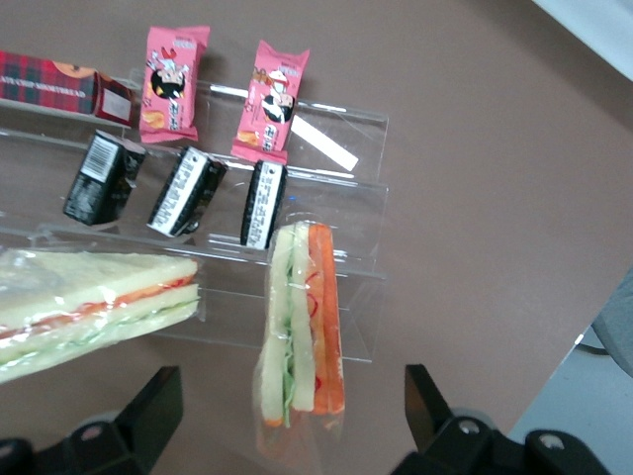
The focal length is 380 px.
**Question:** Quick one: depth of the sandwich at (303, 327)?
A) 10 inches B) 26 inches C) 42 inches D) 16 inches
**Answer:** A)

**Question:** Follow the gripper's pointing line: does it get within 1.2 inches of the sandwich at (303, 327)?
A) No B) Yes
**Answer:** B)

